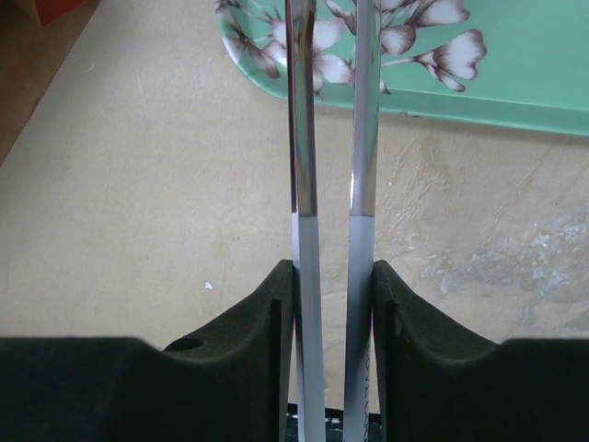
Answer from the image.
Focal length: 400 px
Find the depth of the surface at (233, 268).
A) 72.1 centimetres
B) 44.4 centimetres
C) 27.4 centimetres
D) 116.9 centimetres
C

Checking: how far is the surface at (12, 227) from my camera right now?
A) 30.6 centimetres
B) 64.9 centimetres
A

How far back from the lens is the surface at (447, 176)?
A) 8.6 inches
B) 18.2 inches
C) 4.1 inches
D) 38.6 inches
A

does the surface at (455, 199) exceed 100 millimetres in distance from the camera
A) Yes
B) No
A

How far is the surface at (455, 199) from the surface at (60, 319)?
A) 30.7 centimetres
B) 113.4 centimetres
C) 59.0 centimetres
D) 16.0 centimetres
A

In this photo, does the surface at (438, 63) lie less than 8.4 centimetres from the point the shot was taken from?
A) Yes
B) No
B

